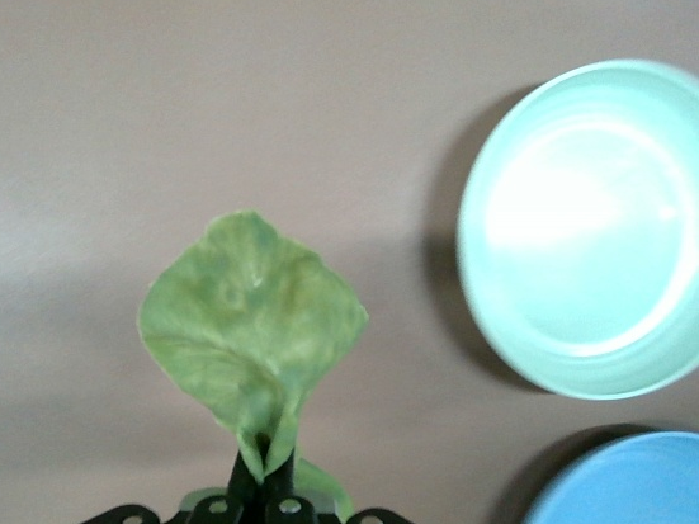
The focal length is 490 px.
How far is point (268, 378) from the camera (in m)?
0.148
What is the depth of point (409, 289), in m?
0.299
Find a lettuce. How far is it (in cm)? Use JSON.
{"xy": [253, 329], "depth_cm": 14.9}
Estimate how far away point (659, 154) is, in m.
0.306
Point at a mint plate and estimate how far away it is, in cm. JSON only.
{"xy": [584, 230], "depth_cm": 30.7}
